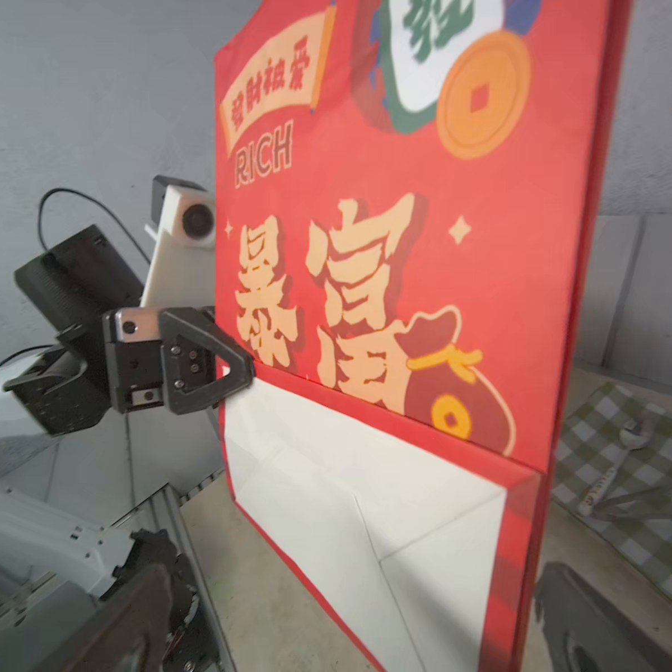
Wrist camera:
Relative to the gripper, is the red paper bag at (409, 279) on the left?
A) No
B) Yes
A
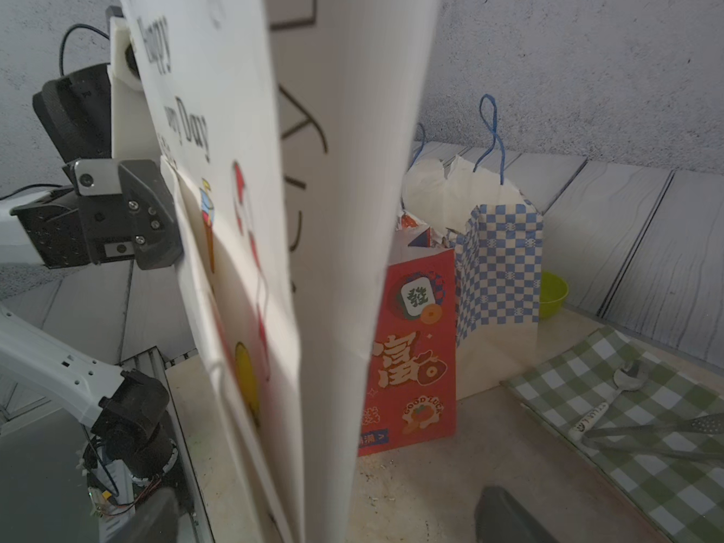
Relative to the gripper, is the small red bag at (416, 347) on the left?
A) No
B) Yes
A
